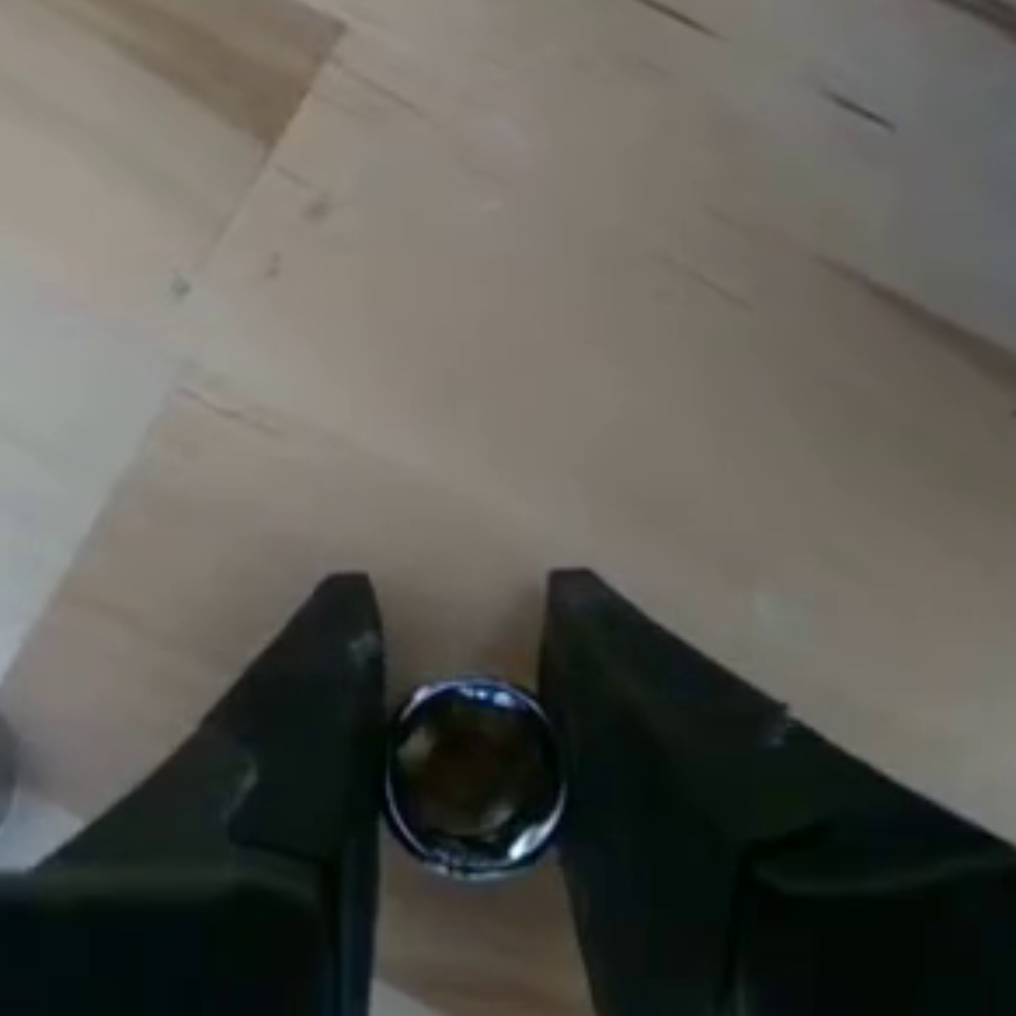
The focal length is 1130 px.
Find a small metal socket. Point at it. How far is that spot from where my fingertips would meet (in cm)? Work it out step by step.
Where the fingertips would meet: at (473, 618), depth ≈ 10.9 cm
Small metal socket: at (474, 760), depth ≈ 8.7 cm
Forward = object depth − fingertip depth = 8.7 − 10.9 = -2.2 cm
Right of the fingertips ≈ -0.2 cm
Down from the fingertips ≈ 0.7 cm
Straight-line distance = √(forward² + right² + down²) = √((-2.2)² + (-0.2)² + 0.7²) = 2.3 cm
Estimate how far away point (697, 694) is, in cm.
7.6
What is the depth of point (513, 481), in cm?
11.3
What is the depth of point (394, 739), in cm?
8.7
